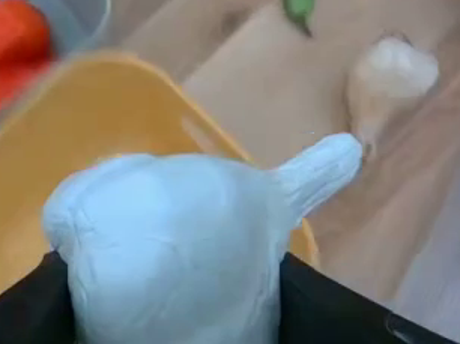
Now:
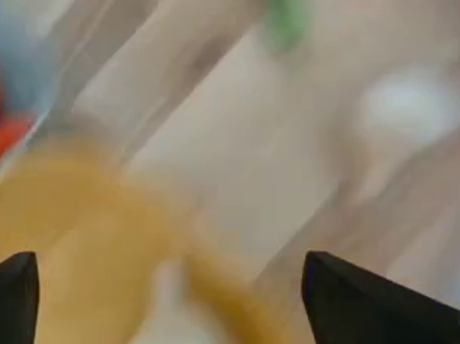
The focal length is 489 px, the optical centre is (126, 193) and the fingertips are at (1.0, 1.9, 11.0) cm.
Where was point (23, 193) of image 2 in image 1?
[78, 93]
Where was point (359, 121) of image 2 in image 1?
[355, 81]
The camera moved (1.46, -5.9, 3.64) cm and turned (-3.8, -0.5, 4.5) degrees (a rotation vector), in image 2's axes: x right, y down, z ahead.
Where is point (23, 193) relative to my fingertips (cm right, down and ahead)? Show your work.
In image 1: (78, 93)
Lens distortion: small
Corrected for the turn = (78, 93) rotated by (3.8, 0.5, -4.5) degrees = (72, 63)
Disparity in y = 63 - 193 = -130 px
Pixels from centre = 63 - 193 = -130 px
Depth = (focal length * move down - pixels from centre * move ahead) / disparity = (489 * (-5.9) - (-130) * 3.64) / (-130) = (-2885.1 - (-473.2)) / (-130) = -2411.9 / (-130) = 18.6 cm
Right of the camera = (x - centre x) * depth / focal length = (23 - 126) * 18.6 / 489 = -3.9 cm
Down from the camera = (y - centre y) * depth / focal length = (193 - 193) * 18.6 / 489 = 0.0 cm
From the fingertips = (right, down, depth) - fingertips = (-3.9, 0.0, 18.6) - (1.0, 1.9, 11.0) = (-4.9, -1.9, 7.6) cm
Is that point where the fingertips would close? no
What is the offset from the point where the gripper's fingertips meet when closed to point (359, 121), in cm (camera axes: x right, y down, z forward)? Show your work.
In image 1: (355, 81)
Lens distortion: small
Corrected for the turn = (355, 81) rotated by (3.8, 0.5, -4.5) degrees = (354, 27)
Disparity in y = 27 - 121 = -94 px
Pixels from centre = 27 - 193 = -166 px
Depth = (focal length * move down - pixels from centre * move ahead) / disparity = (489 * (-5.9) - (-166) * 3.64) / (-94) = (-2885.1 - (-604.24)) / (-94) = -2280.86 / (-94) = 24.3 cm
Right of the camera = (x - centre x) * depth / focal length = (359 - 126) * 24.3 / 489 = 11.6 cm
Down from the camera = (y - centre y) * depth / focal length = (121 - 193) * 24.3 / 489 = -3.6 cm
From the fingertips = (right, down, depth) - fingertips = (11.6, -3.6, 24.3) - (1.0, 1.9, 11.0) = (10.6, -5.5, 13.3) cm
Is that point where the fingertips would close? no
